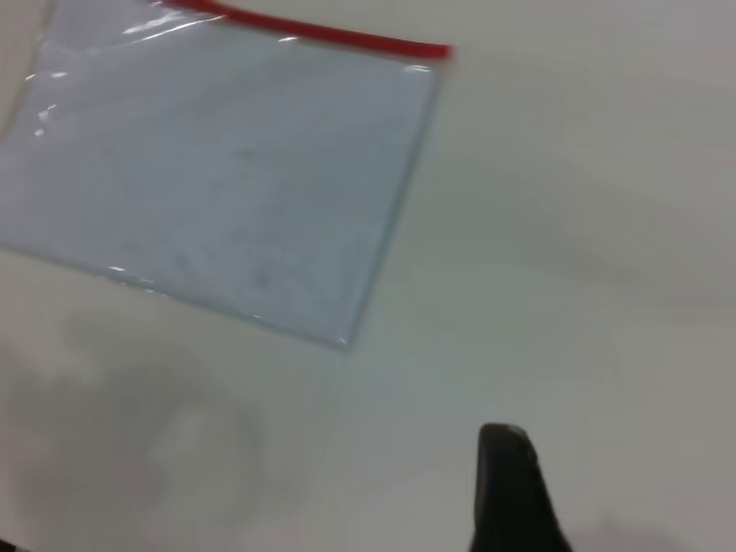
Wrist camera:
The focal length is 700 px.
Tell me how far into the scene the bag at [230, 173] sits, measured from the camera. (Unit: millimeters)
504 millimetres.
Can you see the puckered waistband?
No.
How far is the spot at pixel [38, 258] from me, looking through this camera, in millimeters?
503 millimetres.
